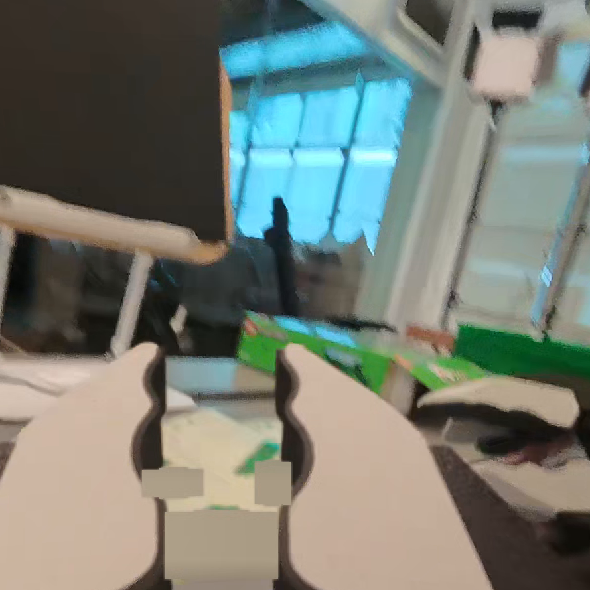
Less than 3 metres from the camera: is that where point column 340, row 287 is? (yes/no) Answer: No.
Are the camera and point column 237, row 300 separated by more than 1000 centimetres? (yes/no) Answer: No.
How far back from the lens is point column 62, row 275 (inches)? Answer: 144.4
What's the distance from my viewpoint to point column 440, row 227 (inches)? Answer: 195.5
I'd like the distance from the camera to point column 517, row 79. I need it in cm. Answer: 221.5
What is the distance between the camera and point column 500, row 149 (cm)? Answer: 490.6
